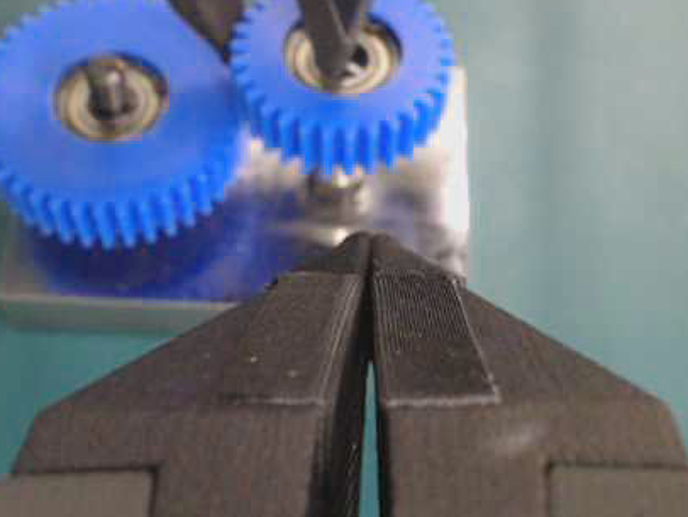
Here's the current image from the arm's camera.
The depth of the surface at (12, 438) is 13.1 in.
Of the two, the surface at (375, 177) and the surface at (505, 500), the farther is the surface at (375, 177).
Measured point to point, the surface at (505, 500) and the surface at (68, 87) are 10.7 in apart.
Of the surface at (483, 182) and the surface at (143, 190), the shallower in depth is the surface at (143, 190).
